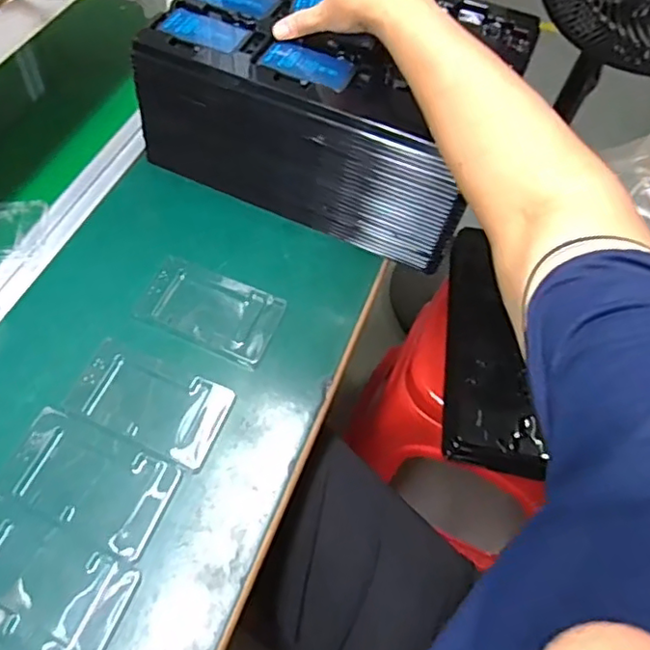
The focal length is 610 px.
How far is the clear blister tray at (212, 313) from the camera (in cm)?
56.5
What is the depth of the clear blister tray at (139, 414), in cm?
51.0
